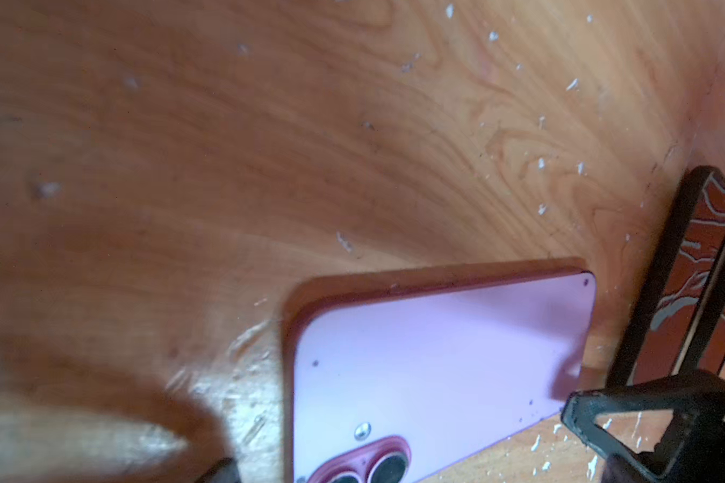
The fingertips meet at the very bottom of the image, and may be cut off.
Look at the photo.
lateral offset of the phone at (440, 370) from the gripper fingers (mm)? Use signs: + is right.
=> +10
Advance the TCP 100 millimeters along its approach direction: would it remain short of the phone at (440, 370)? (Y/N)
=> N
